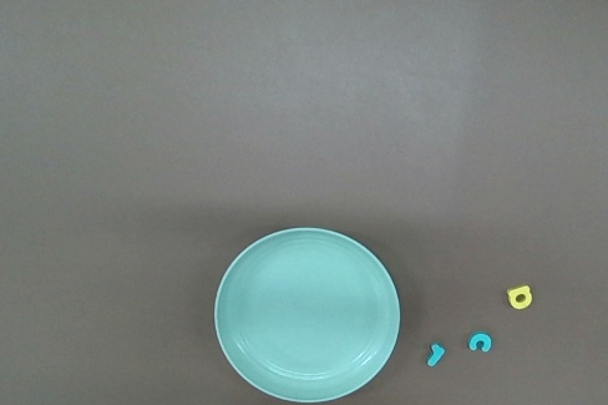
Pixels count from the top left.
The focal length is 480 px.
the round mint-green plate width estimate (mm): 198
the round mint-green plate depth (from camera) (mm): 539
